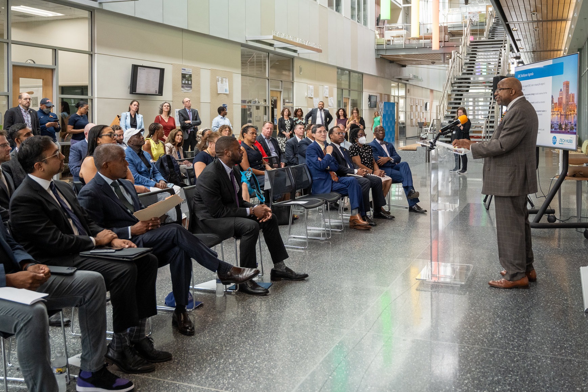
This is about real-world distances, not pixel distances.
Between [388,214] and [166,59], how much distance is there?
7666mm

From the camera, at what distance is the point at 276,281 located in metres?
5.17

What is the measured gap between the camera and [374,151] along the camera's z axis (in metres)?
9.06

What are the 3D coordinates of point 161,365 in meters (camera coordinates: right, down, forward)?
(-0.80, 1.02, 3.41)

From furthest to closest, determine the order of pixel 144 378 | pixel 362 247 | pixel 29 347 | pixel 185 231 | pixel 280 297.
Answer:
pixel 362 247 → pixel 280 297 → pixel 185 231 → pixel 144 378 → pixel 29 347

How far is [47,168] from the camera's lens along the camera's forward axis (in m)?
3.29

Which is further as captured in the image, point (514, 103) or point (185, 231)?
point (514, 103)

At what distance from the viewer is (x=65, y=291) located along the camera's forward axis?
3010mm

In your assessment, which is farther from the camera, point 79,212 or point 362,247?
point 362,247

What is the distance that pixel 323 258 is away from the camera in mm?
5998

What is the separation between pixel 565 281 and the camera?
4.98 metres

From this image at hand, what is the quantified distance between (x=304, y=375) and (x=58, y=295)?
1.42m

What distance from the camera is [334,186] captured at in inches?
310

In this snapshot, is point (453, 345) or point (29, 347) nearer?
point (29, 347)

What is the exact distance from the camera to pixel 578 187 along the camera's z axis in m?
7.51

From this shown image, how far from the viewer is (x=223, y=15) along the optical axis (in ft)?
51.0

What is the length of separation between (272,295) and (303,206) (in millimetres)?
2036

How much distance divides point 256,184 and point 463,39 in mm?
21089

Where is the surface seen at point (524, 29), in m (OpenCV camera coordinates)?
(7.31, -5.27, 17.42)

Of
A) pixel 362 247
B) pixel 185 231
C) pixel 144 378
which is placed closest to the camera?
pixel 144 378

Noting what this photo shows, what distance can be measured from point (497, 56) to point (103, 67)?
710 inches

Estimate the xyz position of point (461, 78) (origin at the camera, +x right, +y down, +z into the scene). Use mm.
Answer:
(7030, -4935, 23135)

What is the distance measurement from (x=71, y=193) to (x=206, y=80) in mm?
11838
